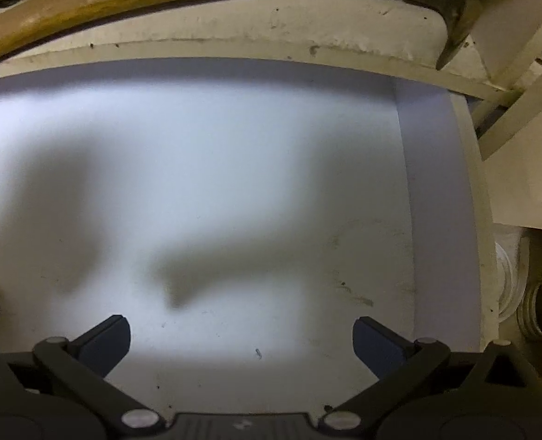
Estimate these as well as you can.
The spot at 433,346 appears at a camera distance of 0.083 m.
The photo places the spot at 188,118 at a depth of 0.218 m.
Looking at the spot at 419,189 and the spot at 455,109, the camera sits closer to the spot at 455,109.
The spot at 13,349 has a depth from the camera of 0.163 m.
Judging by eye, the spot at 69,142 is 0.208 m from the camera.
